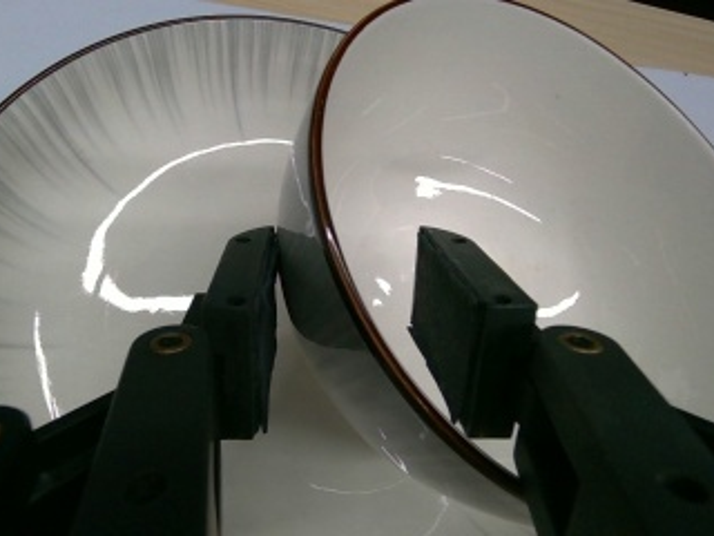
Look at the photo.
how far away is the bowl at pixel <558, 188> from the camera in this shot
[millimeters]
145 millimeters
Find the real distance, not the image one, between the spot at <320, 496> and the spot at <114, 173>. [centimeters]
10.2 centimeters
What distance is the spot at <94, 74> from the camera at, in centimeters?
11.9 centimeters
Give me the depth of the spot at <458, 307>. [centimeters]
8.0 centimeters
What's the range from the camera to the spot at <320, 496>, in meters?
0.121 meters
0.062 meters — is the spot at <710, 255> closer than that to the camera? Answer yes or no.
no
